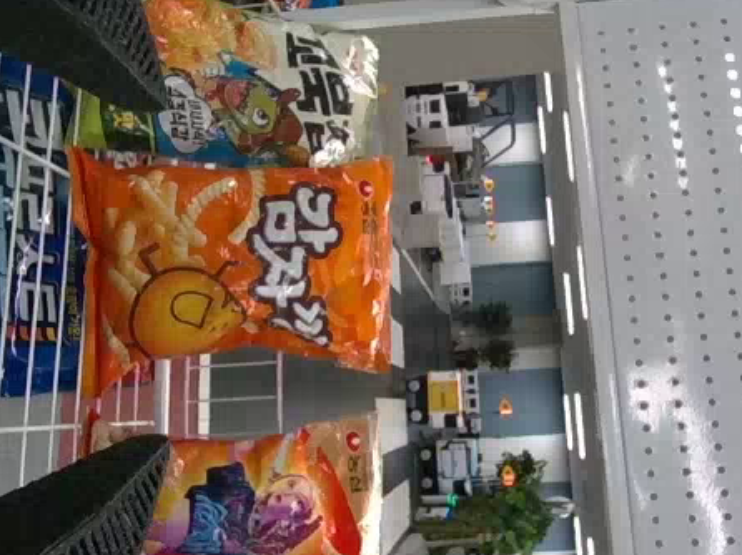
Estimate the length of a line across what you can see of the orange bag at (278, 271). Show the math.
Real size ≈ 21.3 cm
Endpoints: (87, 271), (390, 271)
Size in pixels = 390 - 87 = 303 px
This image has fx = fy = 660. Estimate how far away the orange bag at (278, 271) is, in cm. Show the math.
Depth = focal length × real size / size in pixels = 660 × 21.3 / 303 = 46.4 cm
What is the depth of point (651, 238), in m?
0.498
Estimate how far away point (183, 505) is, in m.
0.400
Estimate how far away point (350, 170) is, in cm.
49.9
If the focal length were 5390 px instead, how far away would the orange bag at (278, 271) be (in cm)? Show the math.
Depth = focal length × real size / size in pixels = 5390 × 21.3 / 303 = 378.9 cm
